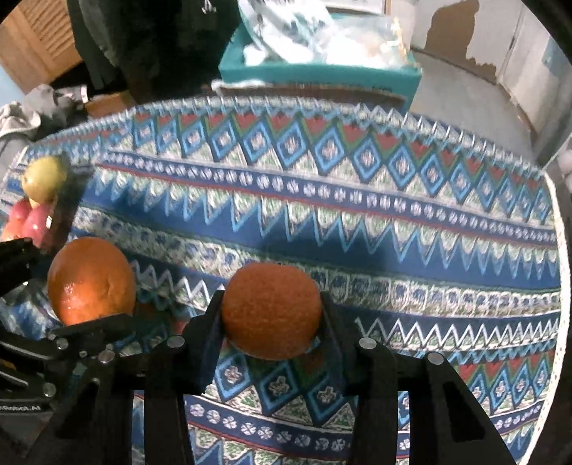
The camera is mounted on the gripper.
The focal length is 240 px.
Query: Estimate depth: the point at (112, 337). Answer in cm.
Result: 9.8
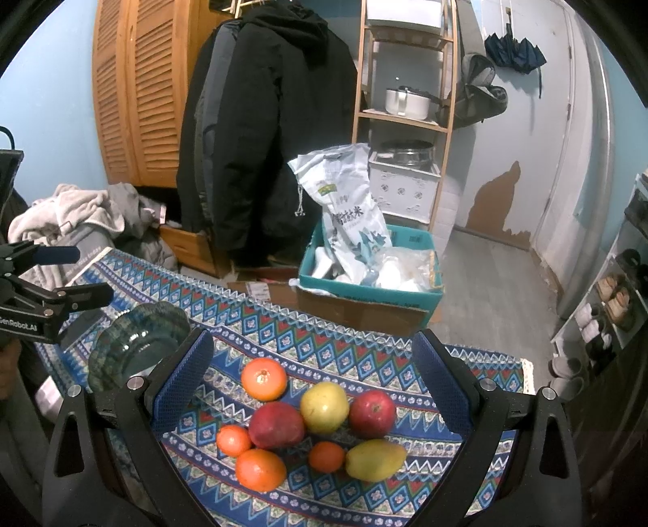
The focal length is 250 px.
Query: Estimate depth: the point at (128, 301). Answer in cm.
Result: 48.3
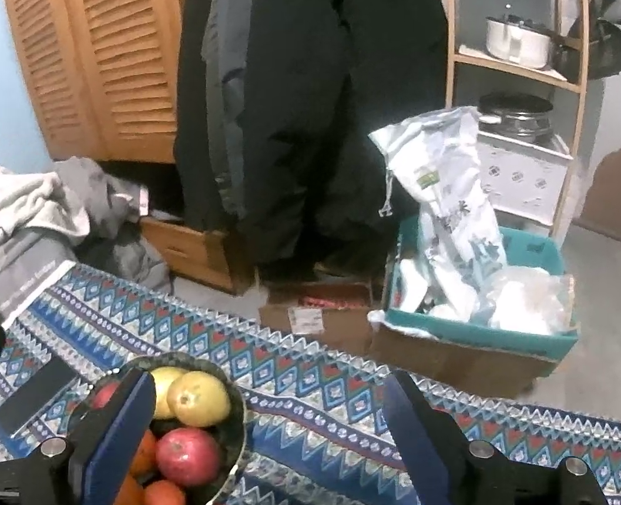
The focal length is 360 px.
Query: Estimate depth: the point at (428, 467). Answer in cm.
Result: 7.3
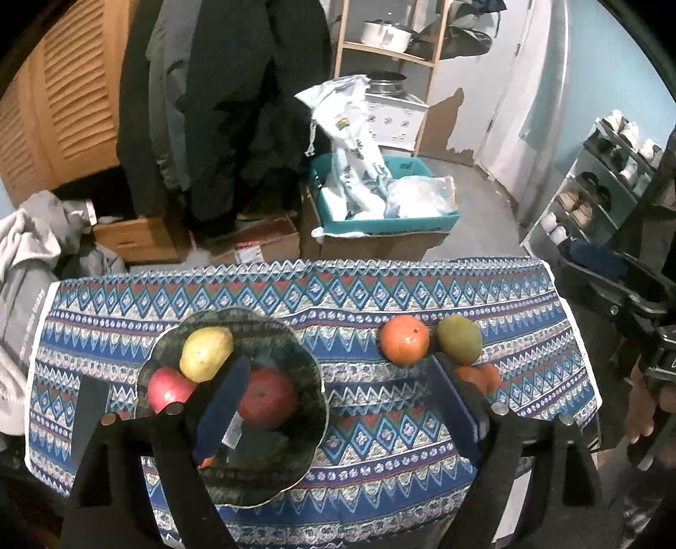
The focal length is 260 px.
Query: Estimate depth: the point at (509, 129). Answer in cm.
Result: 125.3
